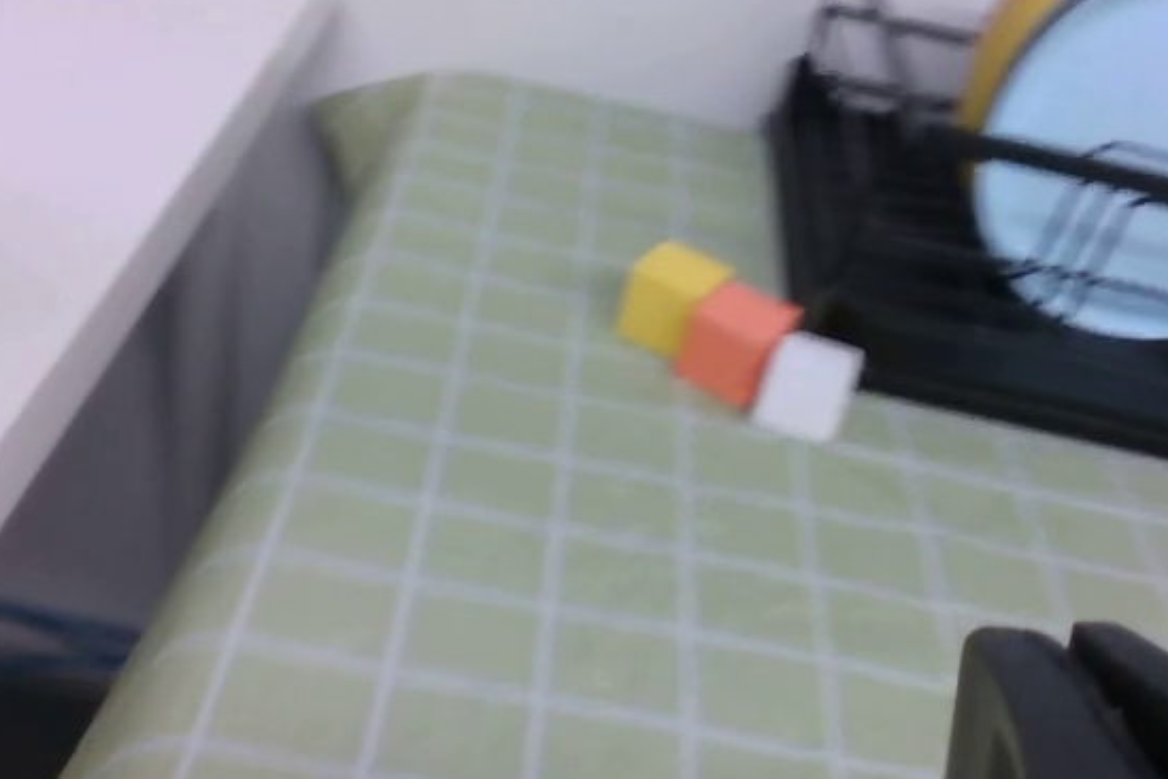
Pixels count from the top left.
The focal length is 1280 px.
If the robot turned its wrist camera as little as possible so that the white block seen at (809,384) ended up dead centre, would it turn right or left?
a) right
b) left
a) right
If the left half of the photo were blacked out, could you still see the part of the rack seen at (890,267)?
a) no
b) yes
b) yes
